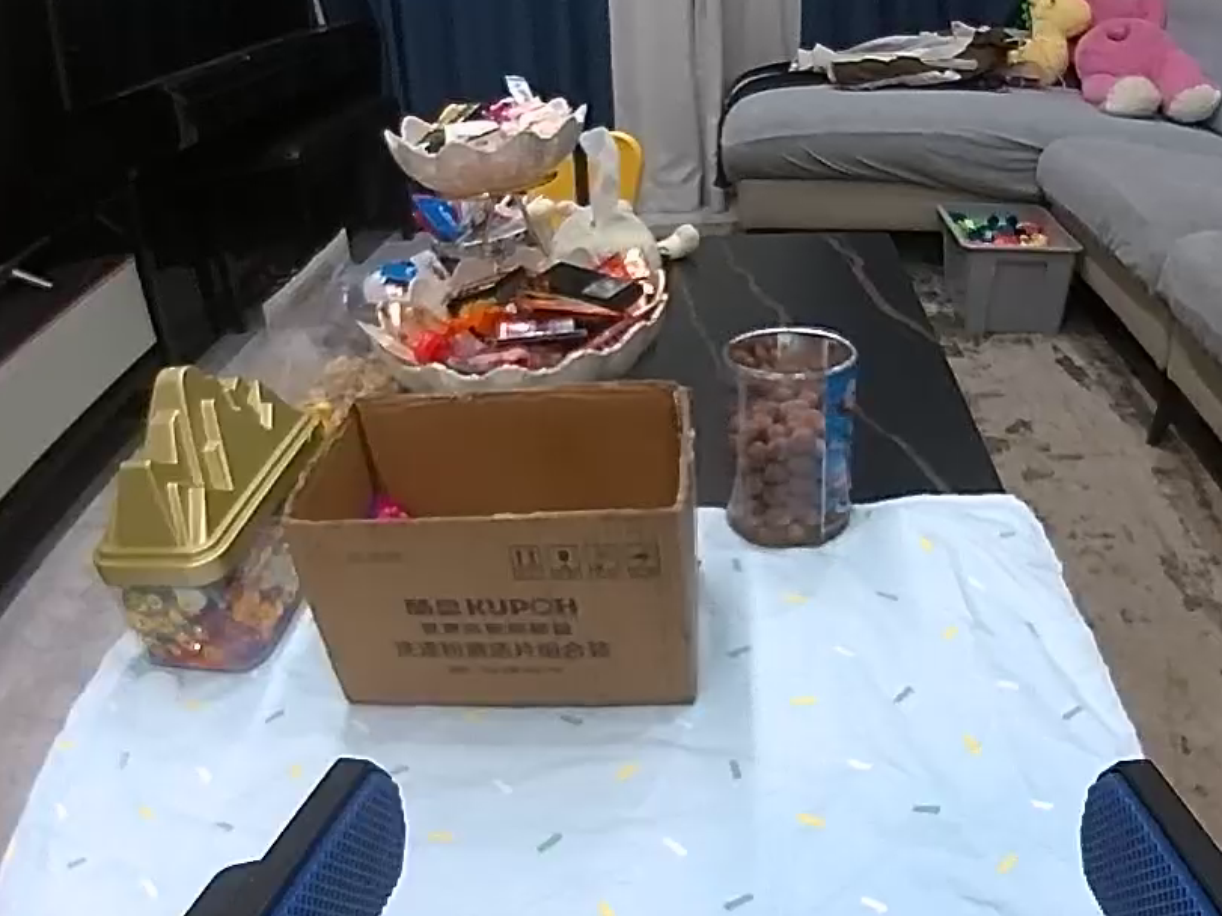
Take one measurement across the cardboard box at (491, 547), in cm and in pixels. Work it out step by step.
Real size ≈ 20.5 cm
Opposite edges: (486, 395), (497, 705)
Size in pixels = √((497 - 486)² + (705 - 395)²) = 310 px
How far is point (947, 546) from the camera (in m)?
0.690
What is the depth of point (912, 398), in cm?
90.2
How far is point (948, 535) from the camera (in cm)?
69.8
